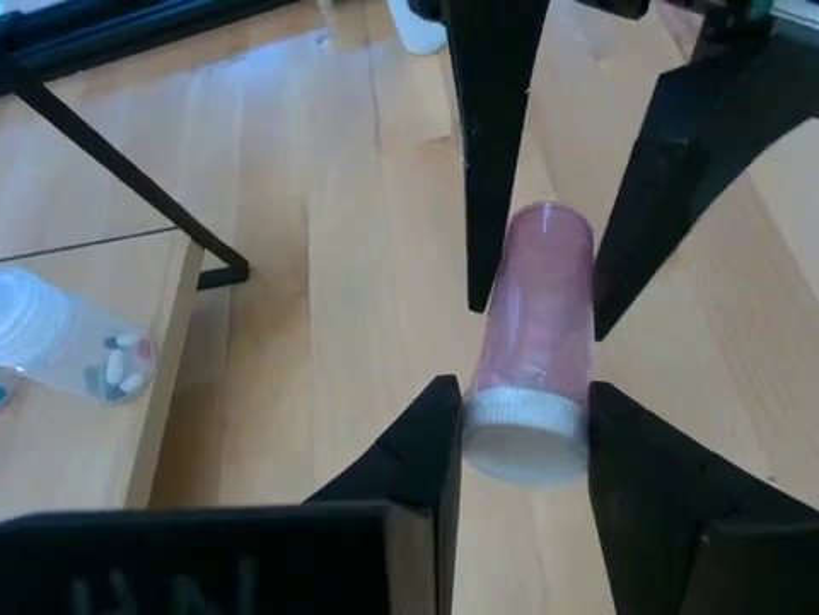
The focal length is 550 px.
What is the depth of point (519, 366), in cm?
10.2
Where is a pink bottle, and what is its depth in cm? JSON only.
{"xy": [524, 433], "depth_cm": 9.4}
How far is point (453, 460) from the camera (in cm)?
7.1
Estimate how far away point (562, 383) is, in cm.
10.1
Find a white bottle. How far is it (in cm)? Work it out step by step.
Location: (40, 332)
Opposite edges: (32, 378), (74, 295)
Span in pixels = sqrt((74 - 32)^2 + (378 - 295)^2) = 93 px
Real span ≈ 3.3 cm
Depth = focal length * real span / span in pixels = 550 * 3.3 / 93 = 19.5 cm
